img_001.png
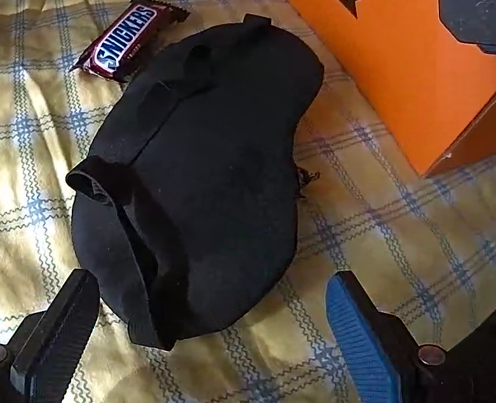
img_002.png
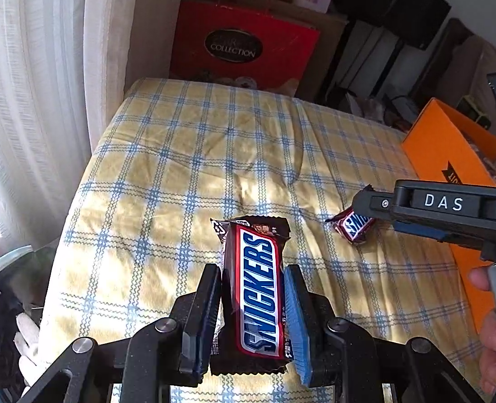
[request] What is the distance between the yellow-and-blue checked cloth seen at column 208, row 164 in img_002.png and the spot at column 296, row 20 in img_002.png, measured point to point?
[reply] 44.2 cm
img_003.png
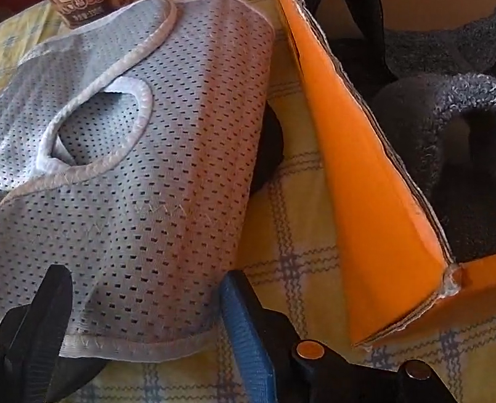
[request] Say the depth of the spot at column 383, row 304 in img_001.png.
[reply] 15.9 cm
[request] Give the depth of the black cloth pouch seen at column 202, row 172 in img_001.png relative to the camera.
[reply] 15.1 cm
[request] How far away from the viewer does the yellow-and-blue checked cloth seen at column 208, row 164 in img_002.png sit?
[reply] 24.3 cm
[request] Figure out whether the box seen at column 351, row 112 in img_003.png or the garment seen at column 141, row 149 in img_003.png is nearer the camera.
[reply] the box
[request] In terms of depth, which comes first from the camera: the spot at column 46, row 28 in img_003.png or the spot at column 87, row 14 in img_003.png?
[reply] the spot at column 87, row 14 in img_003.png
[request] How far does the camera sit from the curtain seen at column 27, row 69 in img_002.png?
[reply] 19.2 cm
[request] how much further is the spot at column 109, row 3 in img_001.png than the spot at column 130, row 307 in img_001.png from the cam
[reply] 10.7 cm
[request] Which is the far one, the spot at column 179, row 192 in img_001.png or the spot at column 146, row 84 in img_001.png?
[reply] the spot at column 146, row 84 in img_001.png
